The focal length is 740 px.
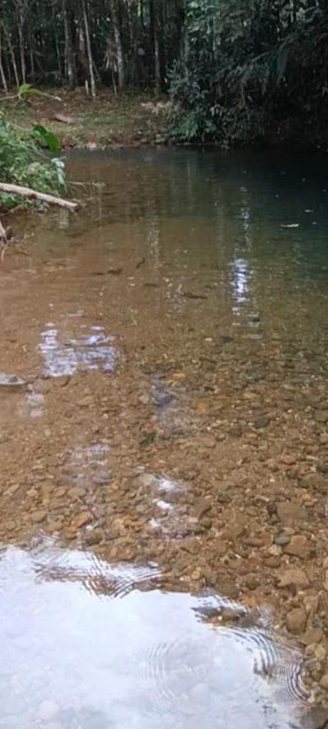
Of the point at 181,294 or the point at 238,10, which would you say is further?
the point at 238,10

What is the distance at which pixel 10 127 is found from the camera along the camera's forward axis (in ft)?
30.2

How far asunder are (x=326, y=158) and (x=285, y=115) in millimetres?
2379

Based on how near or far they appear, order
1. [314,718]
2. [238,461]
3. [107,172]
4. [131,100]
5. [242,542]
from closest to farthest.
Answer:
[314,718] → [242,542] → [238,461] → [107,172] → [131,100]

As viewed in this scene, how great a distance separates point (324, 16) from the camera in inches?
528

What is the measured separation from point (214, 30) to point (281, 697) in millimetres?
14217

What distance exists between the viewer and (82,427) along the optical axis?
156 inches

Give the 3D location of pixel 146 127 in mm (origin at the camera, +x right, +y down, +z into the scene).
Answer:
(-456, -6116, 18586)

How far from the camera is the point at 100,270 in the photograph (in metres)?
6.88

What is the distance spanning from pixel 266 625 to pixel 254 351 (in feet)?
8.27

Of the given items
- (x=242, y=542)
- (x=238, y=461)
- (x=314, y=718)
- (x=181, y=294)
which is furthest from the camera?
(x=181, y=294)

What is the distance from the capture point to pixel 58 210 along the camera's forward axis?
31.5 ft

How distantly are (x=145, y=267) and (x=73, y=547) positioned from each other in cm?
427

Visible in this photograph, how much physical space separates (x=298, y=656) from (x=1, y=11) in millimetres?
22604

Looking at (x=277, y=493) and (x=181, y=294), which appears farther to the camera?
(x=181, y=294)

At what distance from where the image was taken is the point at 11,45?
21714 millimetres

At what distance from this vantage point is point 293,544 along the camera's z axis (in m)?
2.99

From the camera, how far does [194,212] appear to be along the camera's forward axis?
956cm

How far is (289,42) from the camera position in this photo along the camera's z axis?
1414cm

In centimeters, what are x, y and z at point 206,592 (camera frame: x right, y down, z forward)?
(16, 83, 278)

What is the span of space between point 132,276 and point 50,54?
18804 millimetres

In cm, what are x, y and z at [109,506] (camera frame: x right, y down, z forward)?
(-23, 61, 331)

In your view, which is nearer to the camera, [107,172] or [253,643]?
[253,643]
